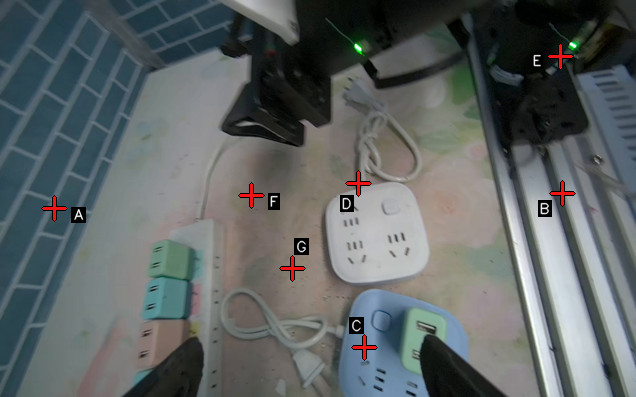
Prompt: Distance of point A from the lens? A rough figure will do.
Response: 45 cm

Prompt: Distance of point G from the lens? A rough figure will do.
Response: 29 cm

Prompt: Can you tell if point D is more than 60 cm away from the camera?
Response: no

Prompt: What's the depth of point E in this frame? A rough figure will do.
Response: 23 cm

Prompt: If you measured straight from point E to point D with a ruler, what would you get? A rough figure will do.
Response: 23 cm

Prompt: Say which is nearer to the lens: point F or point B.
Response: point B

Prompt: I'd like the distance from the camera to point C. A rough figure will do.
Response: 21 cm

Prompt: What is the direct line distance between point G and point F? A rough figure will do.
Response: 13 cm

